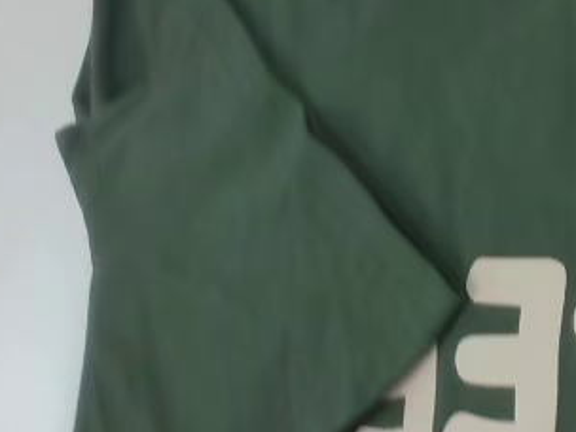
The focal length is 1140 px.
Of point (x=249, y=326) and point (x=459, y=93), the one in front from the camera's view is point (x=459, y=93).
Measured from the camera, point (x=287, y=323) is 35.1 centimetres away.
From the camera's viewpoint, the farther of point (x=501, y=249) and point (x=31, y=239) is point (x=31, y=239).
